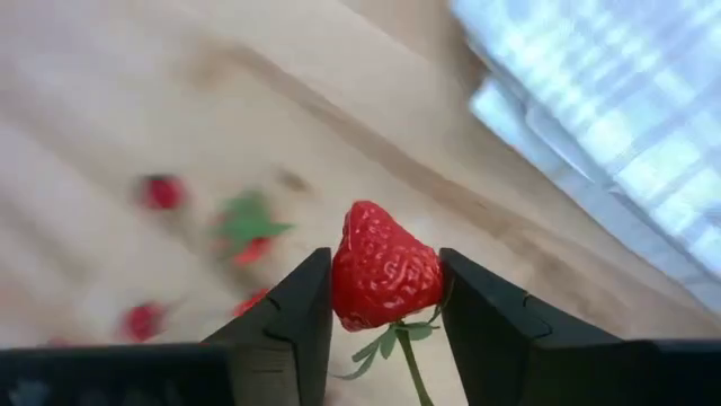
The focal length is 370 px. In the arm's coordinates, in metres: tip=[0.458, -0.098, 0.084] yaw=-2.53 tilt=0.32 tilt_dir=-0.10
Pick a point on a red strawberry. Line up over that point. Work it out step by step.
Red strawberry: pixel (386, 267)
Where the gripper would land: (393, 263)
Offset right in the image: about 0.001 m
Offset up in the image: about 0.003 m
Image right, in the arm's axes = (cos(yaw), sin(yaw)) = (cos(-2.53), sin(-2.53)) = (-0.819, -0.574)
Image up, in the arm's axes = (-sin(yaw), cos(yaw)) = (0.574, -0.819)
Move = offset right * image right + offset up * image up = 0.001 * (-0.819, -0.574) + 0.003 * (0.574, -0.819) = (0.001, -0.003) m
Target = tip + move = (0.458, -0.098) + (0.001, -0.003) = (0.459, -0.101) m
Length of the move = sqrt(0.001^2 + (-0.003)^2) = 0.003 m
Lined up already (within 0.02 m)? 0.003 < 0.02, so yes
